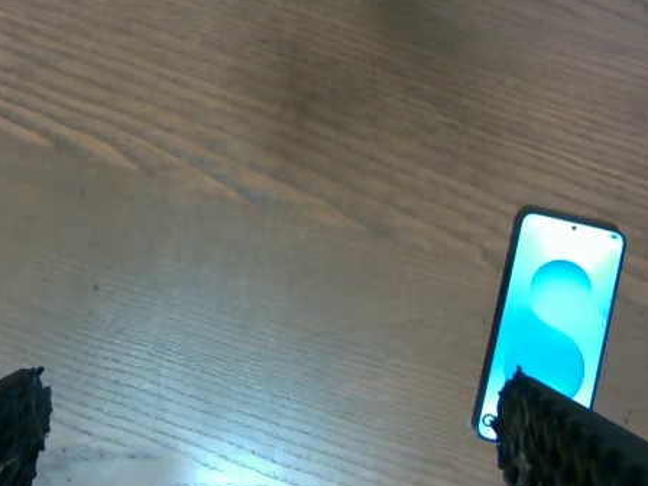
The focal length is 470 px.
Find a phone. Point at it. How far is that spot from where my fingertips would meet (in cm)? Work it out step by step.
Where the fingertips would meet: pixel (272, 399), depth ≈ 9.5 cm
Phone: pixel (557, 291), depth ≈ 31.5 cm
Forward = object depth - fingertip depth = 31.5 - 9.5 = 22.0 cm
Right of the fingertips ≈ 19.0 cm
Down from the fingertips ≈ 0.5 cm
Total distance = sqrt(forward^2 + right^2 + down^2) = sqrt(22.0^2 + 19.0^2 + 0.5^2) = 29.1 cm
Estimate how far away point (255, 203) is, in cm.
31.7
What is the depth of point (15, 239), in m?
0.311
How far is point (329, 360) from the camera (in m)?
0.317
